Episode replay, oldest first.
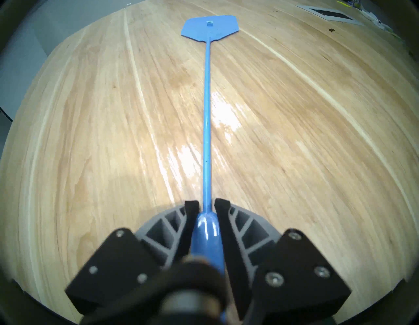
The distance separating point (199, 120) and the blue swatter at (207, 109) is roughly 0.6 in.
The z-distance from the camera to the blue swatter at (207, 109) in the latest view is 6.4 in.
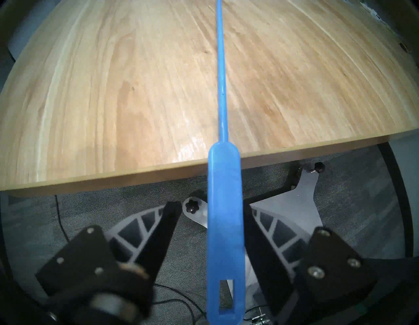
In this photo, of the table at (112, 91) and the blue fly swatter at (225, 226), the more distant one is the table.
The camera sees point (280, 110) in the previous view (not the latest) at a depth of 6.2 in.
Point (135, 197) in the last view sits 31.1 in from the camera.
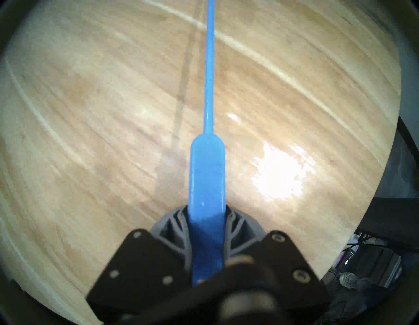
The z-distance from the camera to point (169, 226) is 3.7 in.
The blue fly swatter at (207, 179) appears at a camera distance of 3.9 in.
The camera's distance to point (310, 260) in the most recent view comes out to 5.5 in.
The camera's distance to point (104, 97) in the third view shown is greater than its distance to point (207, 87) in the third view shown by 1.2 in.
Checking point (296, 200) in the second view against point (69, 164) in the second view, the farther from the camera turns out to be point (296, 200) in the second view.
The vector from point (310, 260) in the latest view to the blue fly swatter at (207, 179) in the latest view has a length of 5.5 in.
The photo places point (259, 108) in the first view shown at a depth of 6.3 in.
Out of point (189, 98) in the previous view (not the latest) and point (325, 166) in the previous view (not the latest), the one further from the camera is point (325, 166) in the previous view (not the latest).
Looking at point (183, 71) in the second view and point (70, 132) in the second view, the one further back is point (183, 71) in the second view.
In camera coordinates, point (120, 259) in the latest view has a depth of 2.4 in.
